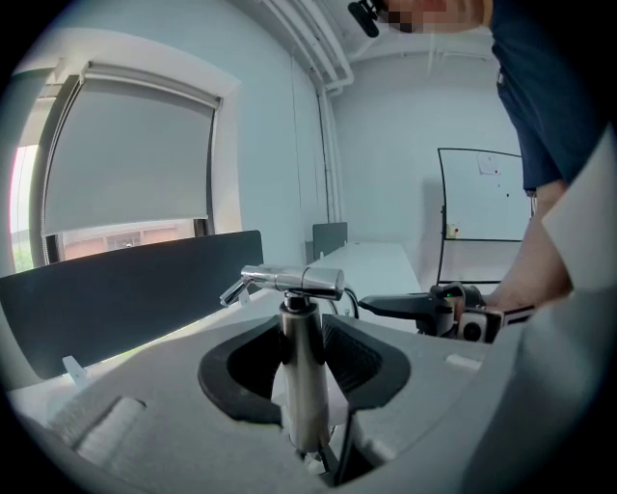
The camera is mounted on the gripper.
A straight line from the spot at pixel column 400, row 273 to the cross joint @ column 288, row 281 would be 30 in long.
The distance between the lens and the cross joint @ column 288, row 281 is 4 in.
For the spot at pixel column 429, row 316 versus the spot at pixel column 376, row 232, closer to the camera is the spot at pixel column 429, row 316.
